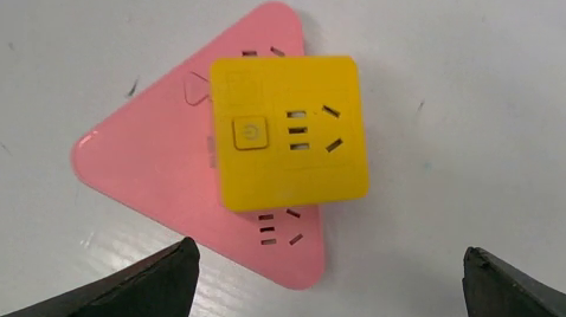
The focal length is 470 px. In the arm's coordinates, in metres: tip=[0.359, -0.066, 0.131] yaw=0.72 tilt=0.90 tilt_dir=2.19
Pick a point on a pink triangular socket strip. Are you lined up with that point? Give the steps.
Pink triangular socket strip: pixel (148, 159)
Where the gripper would land if it went straight down: (315, 236)
Offset right in the image: about -0.080 m
Offset up in the image: about 0.037 m
Image right, in the arm's axes = (cos(yaw), sin(yaw)) = (cos(0.72), sin(0.72)) = (0.752, 0.659)
Image up, in the arm's axes = (-sin(yaw), cos(yaw)) = (-0.659, 0.752)
Move = offset right * image right + offset up * image up = -0.080 * (0.752, 0.659) + 0.037 * (-0.659, 0.752) = (-0.085, -0.025) m
Goal = tip + move = (0.359, -0.066) + (-0.085, -0.025) = (0.274, -0.091) m
Distance to move = sqrt((-0.085)^2 + (-0.025)^2) = 0.089 m
Lined up (within 0.02 m)? 0.089 >= 0.02, so no
